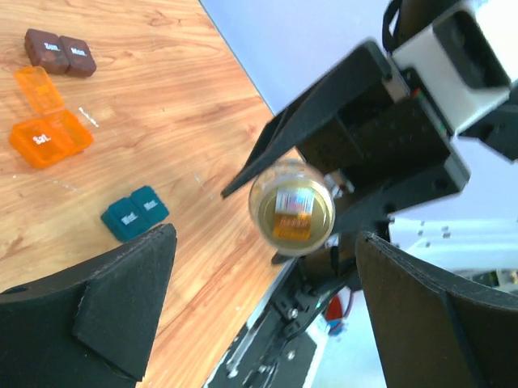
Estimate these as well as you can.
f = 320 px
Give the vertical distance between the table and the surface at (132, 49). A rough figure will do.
Its height is 0 centimetres.
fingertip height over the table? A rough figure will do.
The tips are 20 centimetres up.
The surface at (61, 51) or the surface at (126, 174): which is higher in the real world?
The surface at (61, 51) is higher.
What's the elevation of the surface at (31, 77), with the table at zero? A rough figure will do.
It's 3 centimetres up.
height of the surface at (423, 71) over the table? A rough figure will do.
Its height is 29 centimetres.
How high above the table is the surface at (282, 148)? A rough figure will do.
Its height is 21 centimetres.
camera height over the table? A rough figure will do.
The camera is at 30 centimetres.
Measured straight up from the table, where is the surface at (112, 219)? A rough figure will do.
Its height is 2 centimetres.
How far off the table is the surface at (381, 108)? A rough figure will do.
Its height is 26 centimetres.
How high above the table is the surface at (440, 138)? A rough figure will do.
It's 28 centimetres up.
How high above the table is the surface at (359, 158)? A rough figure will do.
It's 23 centimetres up.
